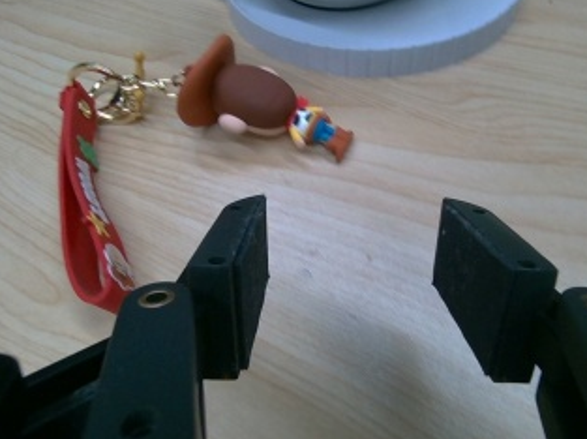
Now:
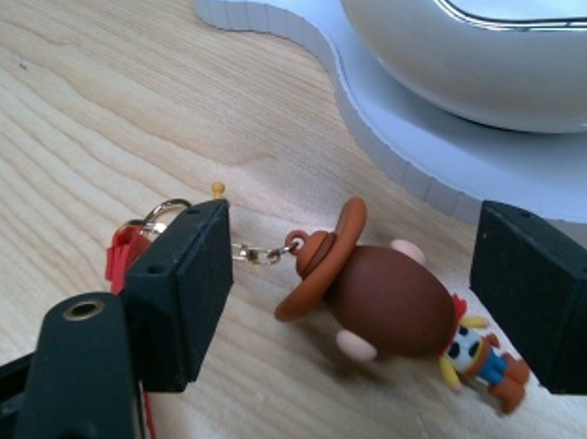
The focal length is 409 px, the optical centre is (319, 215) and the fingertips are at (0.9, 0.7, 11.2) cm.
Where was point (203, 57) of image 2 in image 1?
[129, 1]
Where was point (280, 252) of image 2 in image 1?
[178, 77]
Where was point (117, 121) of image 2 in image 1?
[63, 45]
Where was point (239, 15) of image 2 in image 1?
out of view
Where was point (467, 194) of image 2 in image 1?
[312, 43]
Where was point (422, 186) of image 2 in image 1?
[286, 50]
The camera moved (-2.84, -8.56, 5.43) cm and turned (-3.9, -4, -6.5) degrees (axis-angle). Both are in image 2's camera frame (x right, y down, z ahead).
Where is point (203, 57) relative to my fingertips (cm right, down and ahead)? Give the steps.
Same point in image 1: (129, 1)
Lens distortion: small
Corrected for the turn = (129, 1) rotated by (3.9, 4, 6.5) degrees = (183, -48)
Disparity in y = -48 − 57 = -105 px
Pixels from centre = -48 − 215 = -263 px
Depth = (focal length × move down − pixels from centre × move ahead) ÷ disparity = (409 × (-8.56) − (-263) × 5.43) ÷ (-105) = (-3501.04 − (-1428.09)) ÷ (-105) = -2072.95 ÷ (-105) = 19.7 cm
Right of the camera = (x − centre x) × depth ÷ focal length = (203 − 319) × 19.7 ÷ 409 = -5.6 cm
Down from the camera = (y − centre y) × depth ÷ focal length = (57 − 215) × 19.7 ÷ 409 = -7.6 cm
From the fingertips = (right, down, depth) − fingertips = (-5.6, -7.6, 19.7) − (0.9, 0.7, 11.2) = (-6.5, -8.3, 8.5) cm
Between the fingers? no
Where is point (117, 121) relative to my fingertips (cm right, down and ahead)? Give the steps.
Same point in image 1: (63, 45)
Lens distortion: small
Corrected for the turn = (63, 45) rotated by (3.9, 4, 6.5) degrees = (115, -8)
Disparity in y = -8 − 121 = -129 px
Pixels from centre = -8 − 215 = -223 px
Depth = (focal length × move down − pixels from centre × move ahead) ÷ disparity = (409 × (-8.56) − (-223) × 5.43) ÷ (-129) = (-3501.04 − (-1210.89)) ÷ (-129) = -2290.15 ÷ (-129) = 17.8 cm
Right of the camera = (x − centre x) × depth ÷ focal length = (117 − 319) × 17.8 ÷ 409 = -8.8 cm
Down from the camera = (y − centre y) × depth ÷ focal length = (121 − 215) × 17.8 ÷ 409 = -4.1 cm
From the fingertips = (right, down, depth) − fingertips = (-8.8, -4.1, 17.8) − (0.9, 0.7, 11.2) = (-9.7, -4.8, 6.6) cm
Between the fingers? no
